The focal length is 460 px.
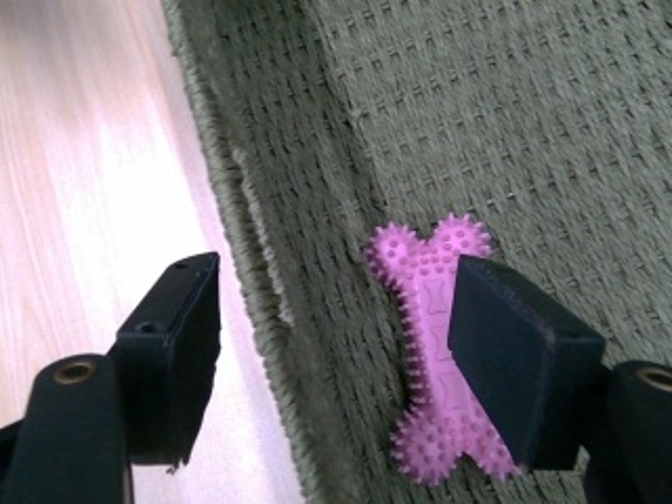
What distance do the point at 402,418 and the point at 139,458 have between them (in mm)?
159

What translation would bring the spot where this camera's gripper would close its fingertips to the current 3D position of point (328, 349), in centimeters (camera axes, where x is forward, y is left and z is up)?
(12.4, 0.2, -4.4)

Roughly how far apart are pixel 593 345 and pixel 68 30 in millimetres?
358

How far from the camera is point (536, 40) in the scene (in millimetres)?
256

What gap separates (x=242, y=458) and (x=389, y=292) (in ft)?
0.381

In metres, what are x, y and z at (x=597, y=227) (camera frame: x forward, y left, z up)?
(0.235, -0.127, 0.012)

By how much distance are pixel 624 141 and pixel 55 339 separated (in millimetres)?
330

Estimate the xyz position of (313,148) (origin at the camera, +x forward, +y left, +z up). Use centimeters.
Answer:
(25.6, 1.3, 5.8)

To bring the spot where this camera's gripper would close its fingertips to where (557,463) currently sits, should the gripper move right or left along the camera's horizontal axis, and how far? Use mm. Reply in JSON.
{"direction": "right", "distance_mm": 38}

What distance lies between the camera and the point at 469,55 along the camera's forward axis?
259mm

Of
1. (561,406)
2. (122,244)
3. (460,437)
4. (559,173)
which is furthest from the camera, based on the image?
(122,244)

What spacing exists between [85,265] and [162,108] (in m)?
0.109

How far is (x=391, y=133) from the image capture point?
0.834 feet

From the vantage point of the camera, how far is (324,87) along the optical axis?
26.5 centimetres

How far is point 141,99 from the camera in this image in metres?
0.280

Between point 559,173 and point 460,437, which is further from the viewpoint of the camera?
point 559,173

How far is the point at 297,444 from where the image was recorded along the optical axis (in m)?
0.118

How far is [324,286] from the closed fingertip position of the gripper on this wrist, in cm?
13.0

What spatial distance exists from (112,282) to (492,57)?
25.1 centimetres

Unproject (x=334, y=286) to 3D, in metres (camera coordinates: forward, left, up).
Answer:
(0.243, 0.001, -0.018)

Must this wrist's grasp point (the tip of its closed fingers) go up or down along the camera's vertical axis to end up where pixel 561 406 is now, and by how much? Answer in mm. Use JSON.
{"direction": "down", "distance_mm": 18}

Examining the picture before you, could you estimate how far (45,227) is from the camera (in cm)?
27.1

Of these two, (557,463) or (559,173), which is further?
(559,173)

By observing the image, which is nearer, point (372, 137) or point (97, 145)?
point (372, 137)

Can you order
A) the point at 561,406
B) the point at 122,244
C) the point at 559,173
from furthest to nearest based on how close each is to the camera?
the point at 122,244 > the point at 559,173 > the point at 561,406

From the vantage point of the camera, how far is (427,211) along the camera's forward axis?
0.246 m

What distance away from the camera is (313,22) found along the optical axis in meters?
0.272
